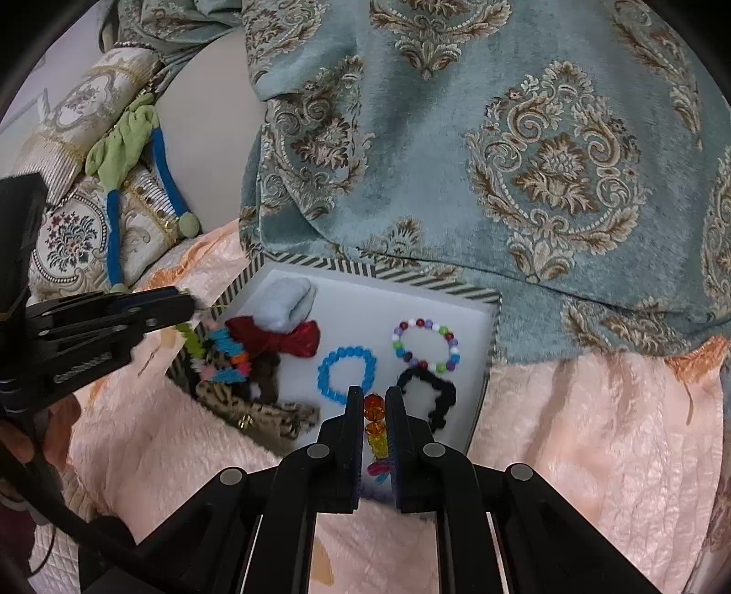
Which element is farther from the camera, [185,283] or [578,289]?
[185,283]

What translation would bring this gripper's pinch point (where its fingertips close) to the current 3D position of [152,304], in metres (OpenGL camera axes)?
(-0.130, 0.048, -0.003)

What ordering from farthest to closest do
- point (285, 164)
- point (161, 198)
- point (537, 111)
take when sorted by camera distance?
point (161, 198), point (285, 164), point (537, 111)

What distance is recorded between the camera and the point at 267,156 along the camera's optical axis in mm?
343

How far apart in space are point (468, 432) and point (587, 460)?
0.12 meters

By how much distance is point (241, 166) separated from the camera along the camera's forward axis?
468 millimetres

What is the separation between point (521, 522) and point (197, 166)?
78.7 cm

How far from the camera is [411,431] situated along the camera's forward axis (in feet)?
0.29

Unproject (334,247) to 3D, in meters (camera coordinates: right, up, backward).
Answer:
(-0.048, 0.110, -0.392)

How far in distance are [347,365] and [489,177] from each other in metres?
0.25

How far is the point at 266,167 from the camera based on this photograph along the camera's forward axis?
0.35 m

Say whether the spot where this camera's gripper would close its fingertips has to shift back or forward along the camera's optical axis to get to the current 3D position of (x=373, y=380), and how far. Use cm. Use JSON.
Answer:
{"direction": "forward", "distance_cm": 13.8}

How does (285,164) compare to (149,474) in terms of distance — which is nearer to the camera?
(149,474)

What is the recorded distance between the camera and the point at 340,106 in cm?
30.6

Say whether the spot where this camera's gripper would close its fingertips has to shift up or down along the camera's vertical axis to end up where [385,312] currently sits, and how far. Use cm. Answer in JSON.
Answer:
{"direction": "up", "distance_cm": 5.0}

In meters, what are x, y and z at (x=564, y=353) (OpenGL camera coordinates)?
(0.199, -0.030, -0.235)

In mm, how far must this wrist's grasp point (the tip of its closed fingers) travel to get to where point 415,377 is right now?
139

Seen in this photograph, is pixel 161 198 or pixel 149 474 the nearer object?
pixel 149 474

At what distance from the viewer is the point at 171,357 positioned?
0.34 meters

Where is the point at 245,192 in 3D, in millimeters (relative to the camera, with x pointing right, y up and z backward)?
(-204, 219, -398)

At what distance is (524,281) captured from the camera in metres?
0.29

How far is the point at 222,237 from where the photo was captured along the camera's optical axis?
487mm

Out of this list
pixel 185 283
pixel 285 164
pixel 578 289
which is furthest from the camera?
pixel 185 283

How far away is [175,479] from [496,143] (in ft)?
1.63

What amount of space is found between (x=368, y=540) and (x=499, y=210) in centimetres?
33.9

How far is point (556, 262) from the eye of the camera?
10.06 inches

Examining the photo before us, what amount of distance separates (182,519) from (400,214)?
14.09 inches
